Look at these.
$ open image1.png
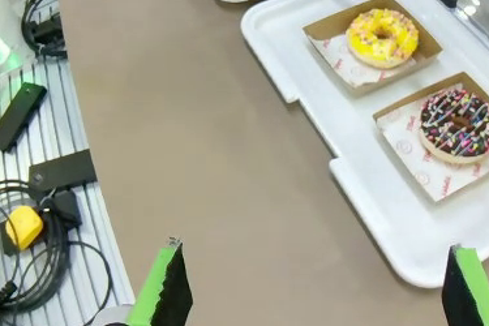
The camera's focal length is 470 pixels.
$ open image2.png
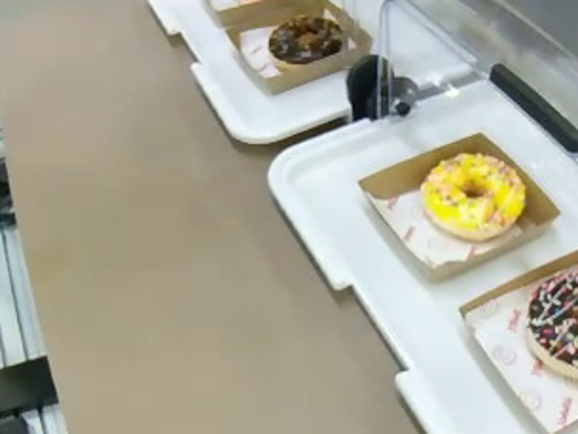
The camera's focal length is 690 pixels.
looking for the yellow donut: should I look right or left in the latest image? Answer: right
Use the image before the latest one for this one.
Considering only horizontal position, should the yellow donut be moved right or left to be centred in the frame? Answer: left
